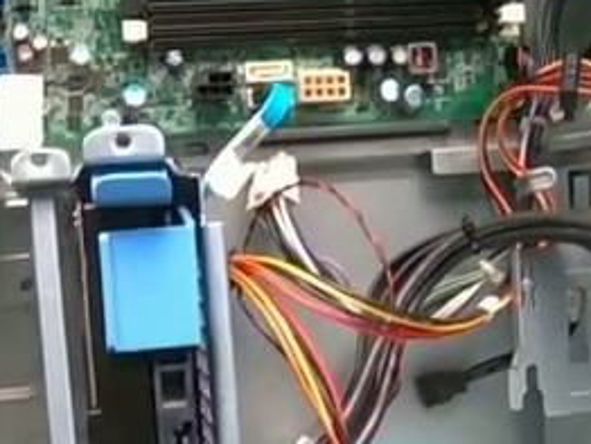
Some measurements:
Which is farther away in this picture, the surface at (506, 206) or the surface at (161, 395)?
The surface at (506, 206).

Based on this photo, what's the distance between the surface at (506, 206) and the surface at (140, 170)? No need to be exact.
192 millimeters.

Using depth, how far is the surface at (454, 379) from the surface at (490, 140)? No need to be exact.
98 millimeters.

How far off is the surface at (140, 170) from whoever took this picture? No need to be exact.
192 millimeters.

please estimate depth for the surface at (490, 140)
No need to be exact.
361 millimeters.

